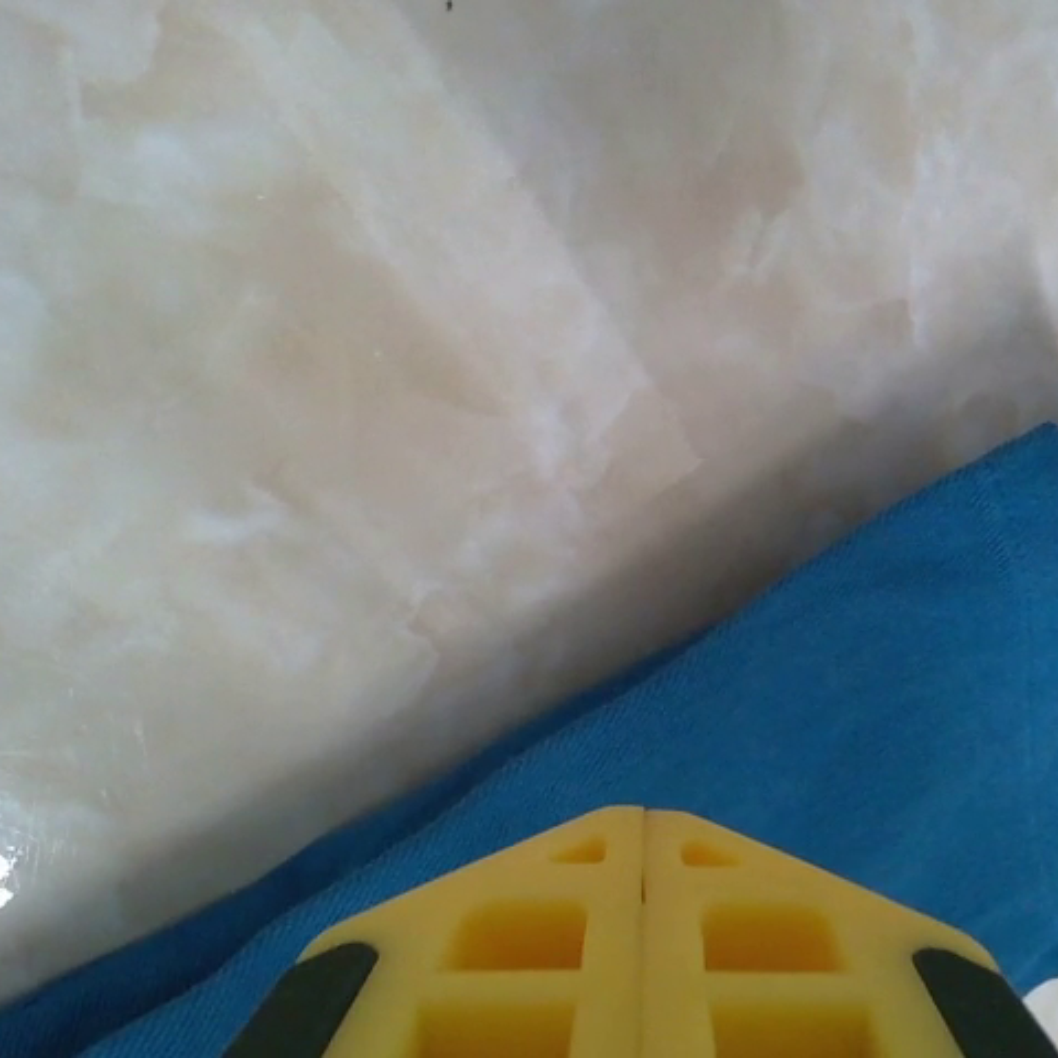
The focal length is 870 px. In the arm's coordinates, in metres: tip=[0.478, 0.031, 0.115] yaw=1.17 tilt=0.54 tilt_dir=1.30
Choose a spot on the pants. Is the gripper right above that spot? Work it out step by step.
Pants: pixel (876, 706)
Going straight down, the gripper lands at: (399, 549)
Gap right in the picture ≈ 0.105 m
Gap up in the picture ≈ -0.054 m
Picture right, in the arm's axes = (cos(yaw), sin(yaw)) = (cos(1.17), sin(1.17)) = (0.390, 0.921)
Picture up, in the arm's axes = (-sin(yaw), cos(yaw)) = (-0.921, 0.390)
Move = gap right × picture right + gap up × picture up = 0.105 × (0.390, 0.921) + (-0.054) × (-0.921, 0.390) = (0.091, 0.076) m
Goal = tip + move = (0.478, 0.031) + (0.091, 0.076) = (0.569, 0.107) m
Distance to move = √(0.091² + 0.076²) = 0.119 m
Lined up (within 0.02 m)? 0.119 ≥ 0.02, so no
